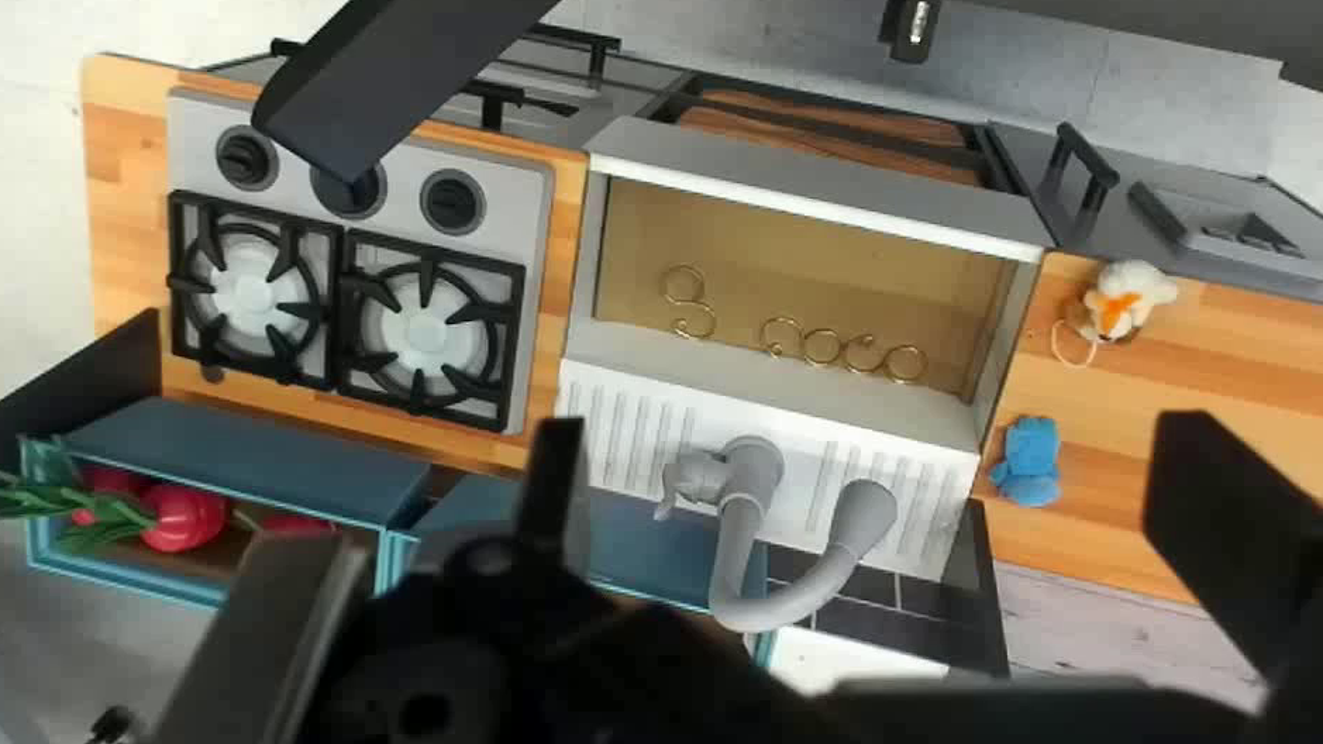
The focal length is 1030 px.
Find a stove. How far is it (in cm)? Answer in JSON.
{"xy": [355, 288], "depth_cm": 79.1}
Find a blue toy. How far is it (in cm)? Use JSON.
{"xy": [1025, 478], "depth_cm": 76.0}
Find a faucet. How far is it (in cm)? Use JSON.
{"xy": [731, 478], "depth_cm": 77.0}
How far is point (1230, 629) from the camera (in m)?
0.14
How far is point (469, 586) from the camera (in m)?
0.11
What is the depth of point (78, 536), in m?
0.75
